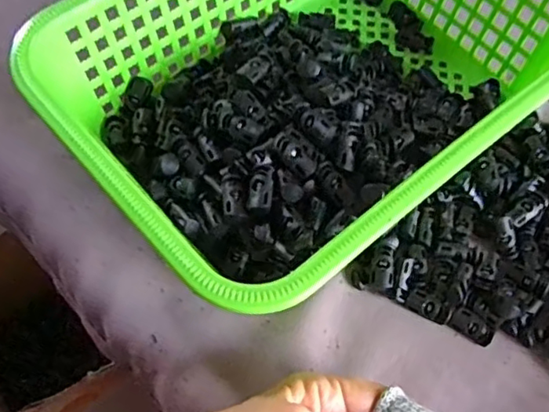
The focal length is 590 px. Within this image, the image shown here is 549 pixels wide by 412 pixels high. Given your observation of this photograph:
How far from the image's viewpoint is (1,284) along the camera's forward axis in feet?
2.267

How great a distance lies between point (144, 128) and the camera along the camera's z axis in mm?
389

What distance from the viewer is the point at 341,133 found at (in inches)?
13.21

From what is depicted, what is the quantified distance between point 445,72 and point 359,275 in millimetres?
181

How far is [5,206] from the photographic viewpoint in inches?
15.51

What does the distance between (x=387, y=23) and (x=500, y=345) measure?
254mm

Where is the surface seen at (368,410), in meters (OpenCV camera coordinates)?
(0.048, 0.104, 0.285)

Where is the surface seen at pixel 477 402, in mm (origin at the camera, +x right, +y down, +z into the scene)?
(117, 114, 322)

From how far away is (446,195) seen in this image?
379mm

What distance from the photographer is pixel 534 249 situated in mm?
363

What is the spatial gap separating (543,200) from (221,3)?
247 mm

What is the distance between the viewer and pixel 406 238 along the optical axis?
36.4 centimetres

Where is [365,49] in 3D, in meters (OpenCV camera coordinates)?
(0.067, -0.108, 0.438)

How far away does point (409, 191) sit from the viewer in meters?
0.298

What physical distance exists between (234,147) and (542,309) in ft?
0.676

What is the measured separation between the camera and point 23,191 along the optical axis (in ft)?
1.284

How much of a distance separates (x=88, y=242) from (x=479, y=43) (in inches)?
11.75
